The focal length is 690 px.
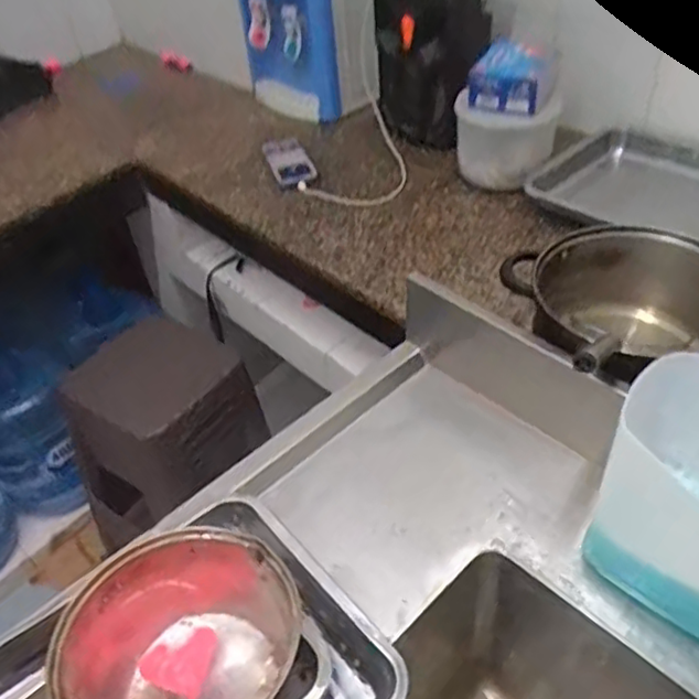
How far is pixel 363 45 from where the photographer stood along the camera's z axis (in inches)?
49.89

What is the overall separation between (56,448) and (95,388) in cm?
45.7

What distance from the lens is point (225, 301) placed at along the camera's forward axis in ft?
4.48

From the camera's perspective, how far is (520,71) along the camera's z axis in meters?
1.01

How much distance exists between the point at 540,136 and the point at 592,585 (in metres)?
0.69

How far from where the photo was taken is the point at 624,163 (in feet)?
3.85

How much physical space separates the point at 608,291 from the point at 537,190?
0.26 metres

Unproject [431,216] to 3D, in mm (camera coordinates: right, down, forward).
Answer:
(131, -211, 1104)

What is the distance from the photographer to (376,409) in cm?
86.5

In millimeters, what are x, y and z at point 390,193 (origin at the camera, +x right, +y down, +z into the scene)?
(69, -262, 1164)

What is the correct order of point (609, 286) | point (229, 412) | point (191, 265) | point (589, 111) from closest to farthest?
point (609, 286), point (589, 111), point (229, 412), point (191, 265)

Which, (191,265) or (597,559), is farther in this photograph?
(191,265)

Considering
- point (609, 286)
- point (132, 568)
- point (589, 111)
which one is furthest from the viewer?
point (589, 111)

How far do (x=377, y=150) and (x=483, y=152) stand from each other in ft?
0.72

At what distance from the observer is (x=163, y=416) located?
1258 millimetres

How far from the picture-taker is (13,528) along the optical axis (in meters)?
1.68

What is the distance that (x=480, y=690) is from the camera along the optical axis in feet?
2.87

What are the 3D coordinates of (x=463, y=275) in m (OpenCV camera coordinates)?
(0.164, -0.107, 0.999)

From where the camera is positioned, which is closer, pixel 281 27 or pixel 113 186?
pixel 281 27

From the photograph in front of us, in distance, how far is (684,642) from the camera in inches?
25.22

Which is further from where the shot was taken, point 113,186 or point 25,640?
point 113,186

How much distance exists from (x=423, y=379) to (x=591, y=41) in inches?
26.37

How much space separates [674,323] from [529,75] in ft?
1.42
